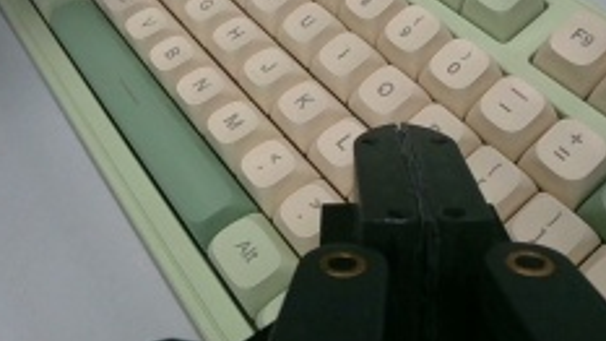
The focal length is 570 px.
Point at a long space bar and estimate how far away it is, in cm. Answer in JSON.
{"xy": [204, 193], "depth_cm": 15.3}
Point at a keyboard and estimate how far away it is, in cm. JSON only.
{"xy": [261, 11], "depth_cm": 18.6}
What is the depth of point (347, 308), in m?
0.061
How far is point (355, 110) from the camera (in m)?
0.162
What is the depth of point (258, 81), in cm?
16.8
